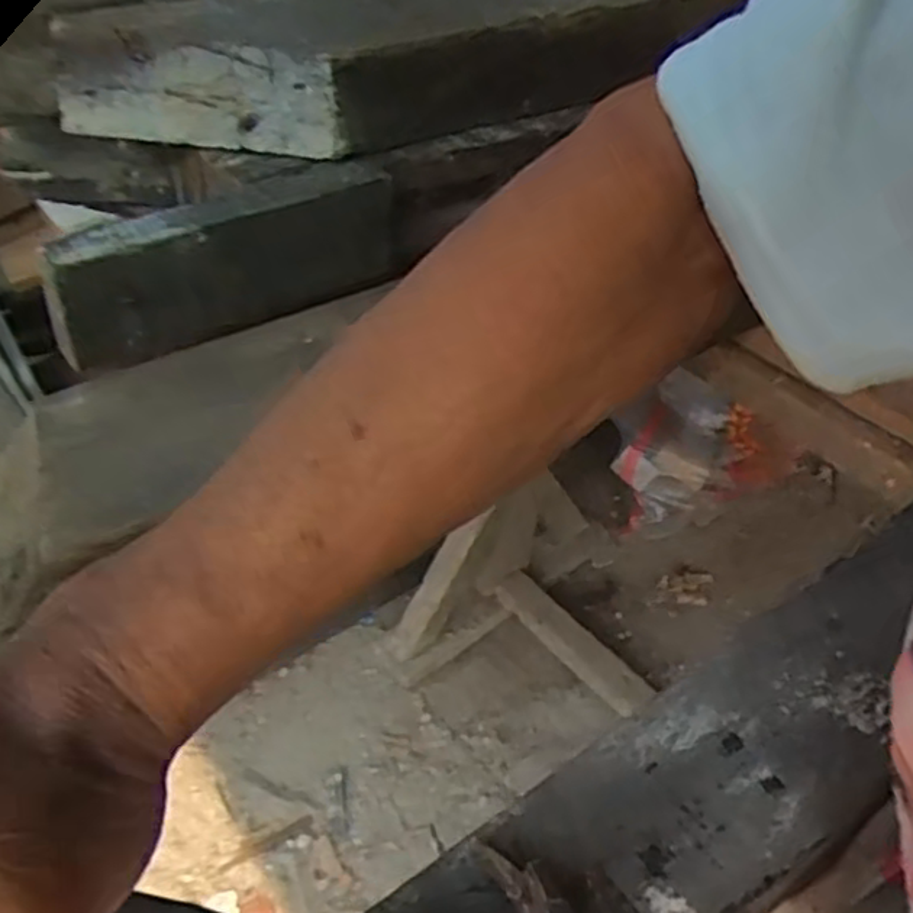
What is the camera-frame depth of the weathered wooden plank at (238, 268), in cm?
62.2
